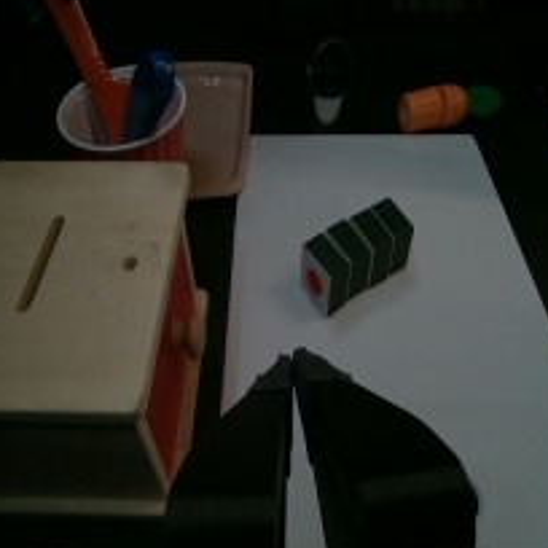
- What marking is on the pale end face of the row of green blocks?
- A red round spot
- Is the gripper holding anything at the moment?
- No, its jaws are closed and they aren't holding anything.
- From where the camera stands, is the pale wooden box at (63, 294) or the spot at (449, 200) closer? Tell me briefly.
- That would be the pale wooden box at (63, 294).
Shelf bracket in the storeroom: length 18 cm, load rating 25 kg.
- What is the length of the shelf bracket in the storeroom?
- The shelf bracket is 18 cm long.
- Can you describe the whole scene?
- A dark gripper points at a toy that looks like a sliced green roll, lying on a white board in dim light. To the left are a pale wooden box with a slot in its top, a cup holding orange and blue utensils, and a tan tray. An orange toy with a green end and a small clear container sit on the dark surface at the back.
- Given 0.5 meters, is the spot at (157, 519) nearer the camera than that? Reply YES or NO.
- YES.
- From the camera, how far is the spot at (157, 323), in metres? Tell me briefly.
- I'd estimate 0.171 meters.
